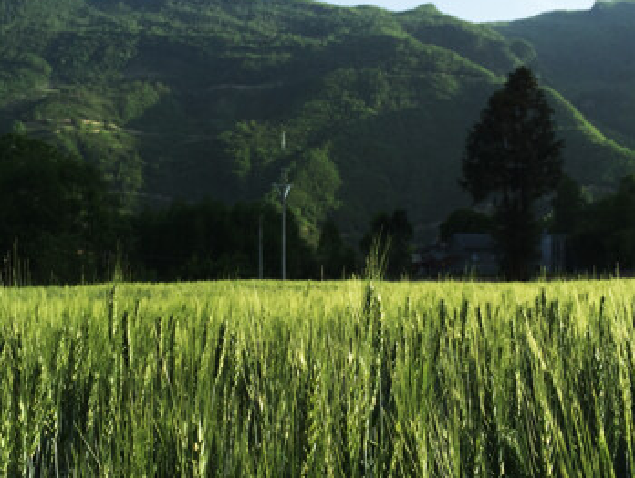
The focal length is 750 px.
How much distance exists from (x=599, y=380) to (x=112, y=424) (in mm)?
1422

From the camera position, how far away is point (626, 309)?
11.4 ft

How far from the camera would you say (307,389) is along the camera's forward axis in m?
1.67

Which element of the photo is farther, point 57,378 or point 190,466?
point 57,378

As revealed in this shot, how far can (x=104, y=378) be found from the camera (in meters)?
2.60

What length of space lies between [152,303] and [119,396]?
401cm

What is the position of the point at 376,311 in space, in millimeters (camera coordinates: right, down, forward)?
(240, 289, 3065)

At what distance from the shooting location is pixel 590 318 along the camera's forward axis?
3491mm

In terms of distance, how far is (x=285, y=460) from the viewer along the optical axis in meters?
1.64

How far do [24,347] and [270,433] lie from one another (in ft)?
4.46

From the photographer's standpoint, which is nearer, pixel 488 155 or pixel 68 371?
pixel 68 371

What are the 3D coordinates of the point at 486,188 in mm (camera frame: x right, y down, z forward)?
(8009, -2388, 35575)

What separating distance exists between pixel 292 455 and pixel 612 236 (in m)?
52.6

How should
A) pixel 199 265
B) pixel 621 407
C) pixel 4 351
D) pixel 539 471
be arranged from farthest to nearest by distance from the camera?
pixel 199 265
pixel 4 351
pixel 621 407
pixel 539 471

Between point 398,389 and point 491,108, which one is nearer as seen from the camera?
point 398,389

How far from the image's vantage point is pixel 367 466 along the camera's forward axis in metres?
1.82

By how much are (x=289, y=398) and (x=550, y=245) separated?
6773 cm

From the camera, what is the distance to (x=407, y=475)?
1.38m

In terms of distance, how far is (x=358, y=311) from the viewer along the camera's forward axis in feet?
10.4

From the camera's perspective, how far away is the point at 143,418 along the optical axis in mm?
1551

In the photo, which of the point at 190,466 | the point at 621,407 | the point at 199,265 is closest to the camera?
the point at 190,466

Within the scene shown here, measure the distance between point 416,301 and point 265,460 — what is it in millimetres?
4289

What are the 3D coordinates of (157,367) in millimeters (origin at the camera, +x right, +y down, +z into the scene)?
(-555, 446, 2663)
